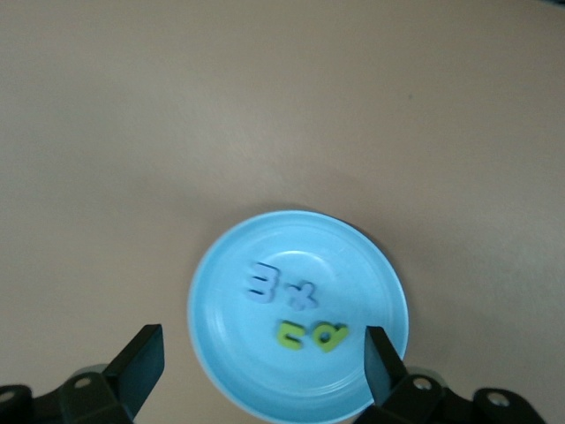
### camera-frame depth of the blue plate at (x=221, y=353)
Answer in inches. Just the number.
13.1

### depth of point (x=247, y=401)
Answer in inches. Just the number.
12.7

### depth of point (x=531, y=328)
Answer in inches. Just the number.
11.7

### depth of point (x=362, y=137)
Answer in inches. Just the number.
12.2

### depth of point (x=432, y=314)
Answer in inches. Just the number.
12.2

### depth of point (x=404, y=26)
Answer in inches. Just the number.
11.7

